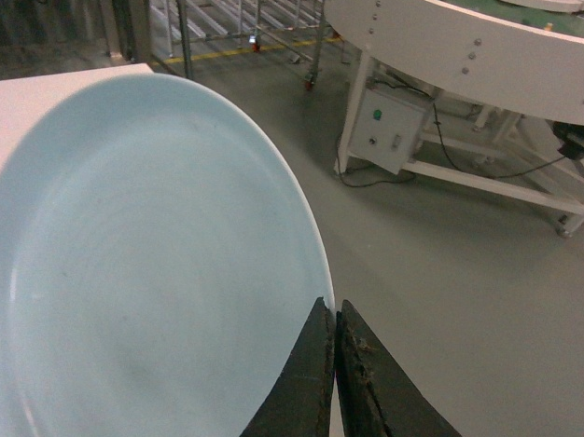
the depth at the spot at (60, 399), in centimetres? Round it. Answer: About 15 centimetres from the camera.
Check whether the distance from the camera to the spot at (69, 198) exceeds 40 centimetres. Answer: no
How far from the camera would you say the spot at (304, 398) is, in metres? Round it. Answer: About 0.07 metres from the camera.
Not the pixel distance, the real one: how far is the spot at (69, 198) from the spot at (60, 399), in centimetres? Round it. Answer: Looks like 8 centimetres.
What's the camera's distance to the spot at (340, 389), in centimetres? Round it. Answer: The camera is 9 centimetres from the spot at (340, 389).
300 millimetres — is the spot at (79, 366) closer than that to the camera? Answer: yes
